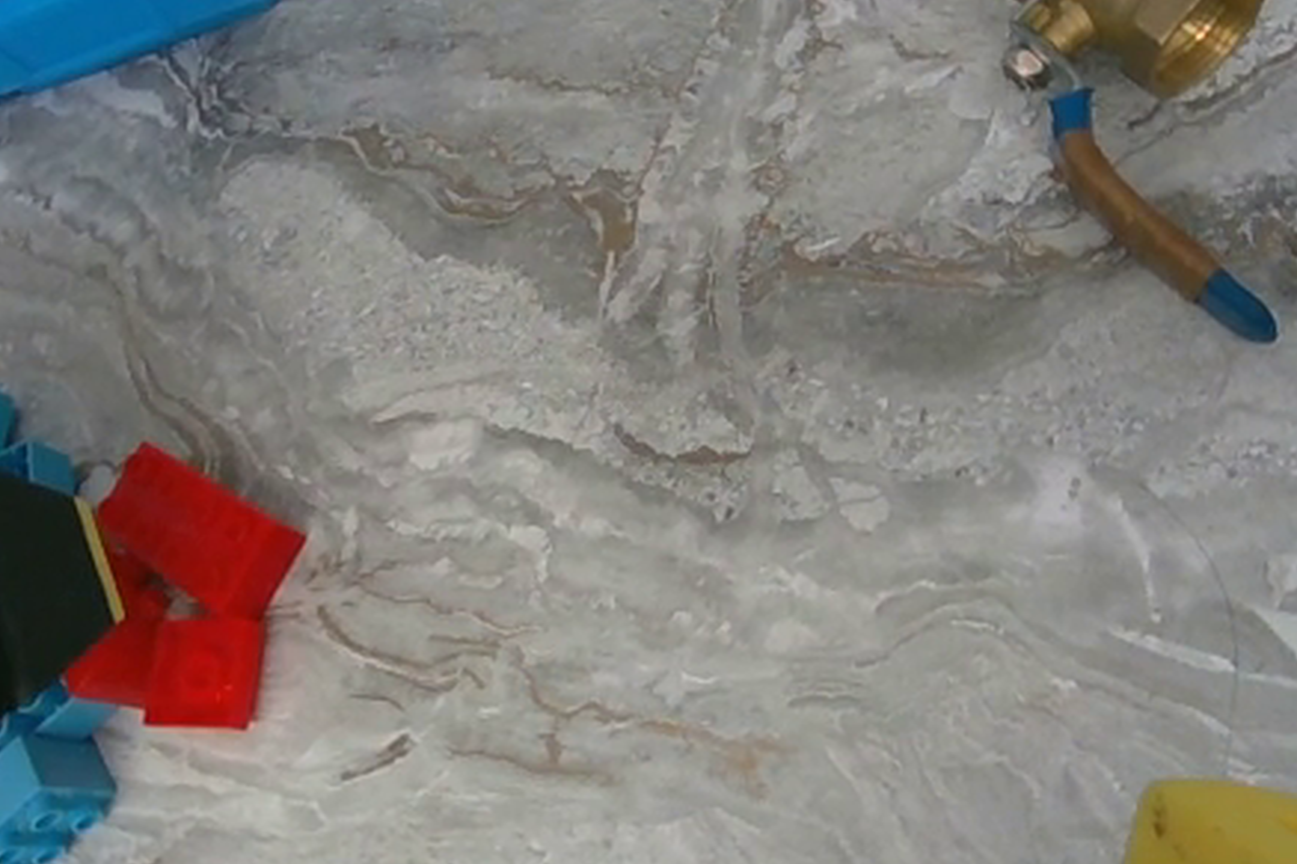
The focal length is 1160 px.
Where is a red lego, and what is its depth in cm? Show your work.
Pixel: (203, 687)
Edge pixels: (202, 724), (207, 617)
Apparent span = sqrt((207 - 202)^2 + (724 - 617)^2) = 107 px
Actual span ≈ 3.1 cm
Depth = focal length * actual span / apparent span = 1160 * 3.1 / 107 = 33.6 cm
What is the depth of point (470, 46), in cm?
40.5
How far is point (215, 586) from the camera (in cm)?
34.3
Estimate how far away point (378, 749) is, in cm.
32.3
